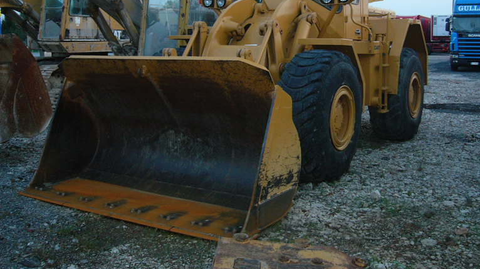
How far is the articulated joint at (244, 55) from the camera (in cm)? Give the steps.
Opposite edges: (236, 54), (253, 59)
True span ≈ 20.1 cm
Span in the image = √((253 - 236)² + (59 - 54)²) = 18 px
Focal length ≈ 540 px
Distance from the camera = focal length × true span / span in the image = 540 × 20.1 / 18 = 603.0 cm
